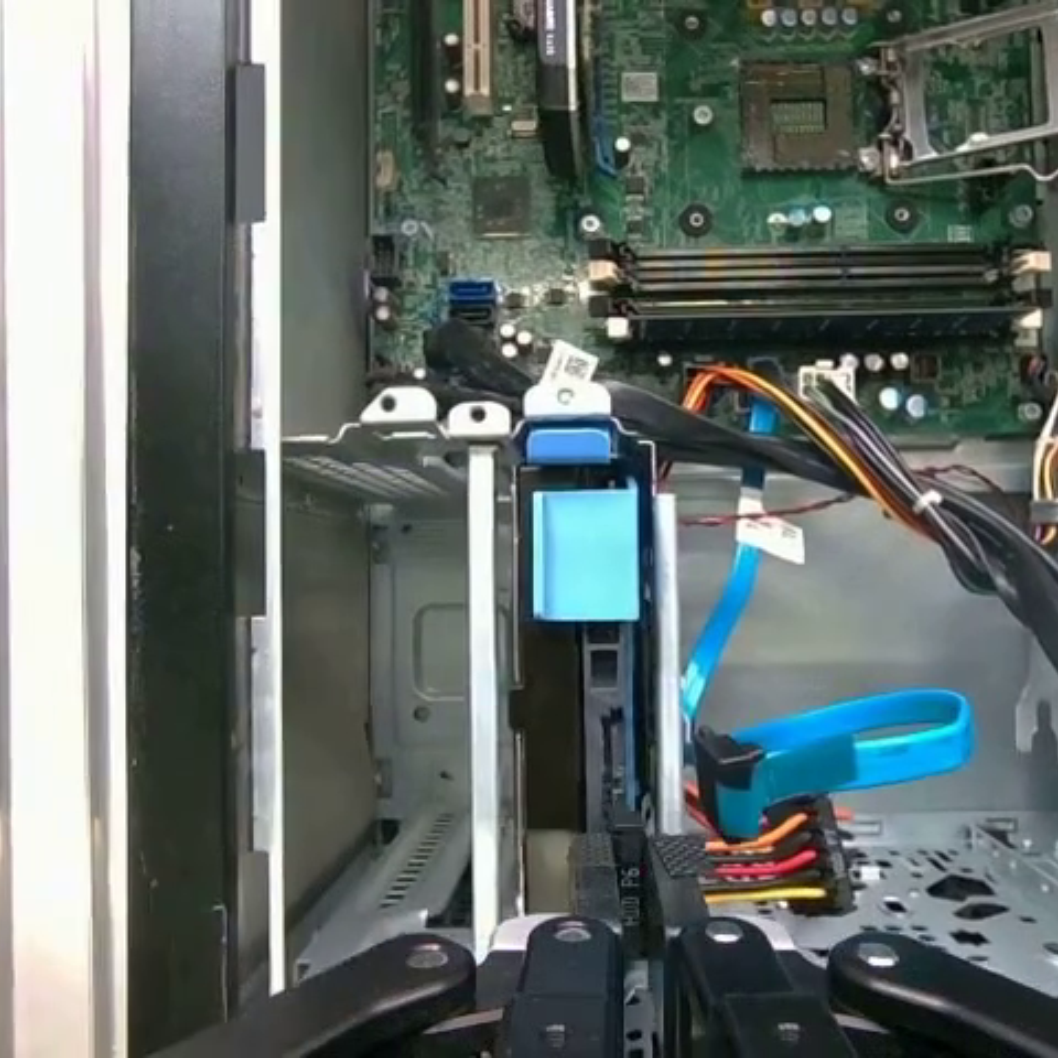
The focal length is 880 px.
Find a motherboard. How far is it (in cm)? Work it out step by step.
Pixel: (633, 181)
Opposite edges: (373, 221), (1039, 221)
Apparent size = 1039 - 373 = 666 px
True size ≈ 24.2 cm
Depth = focal length × true size / apparent size = 880 × 24.2 / 666 = 32.0 cm
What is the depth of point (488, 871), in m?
0.18
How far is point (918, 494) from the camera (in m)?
0.26
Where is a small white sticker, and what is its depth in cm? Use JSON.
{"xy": [770, 534], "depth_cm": 26.9}
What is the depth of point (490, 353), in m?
0.26
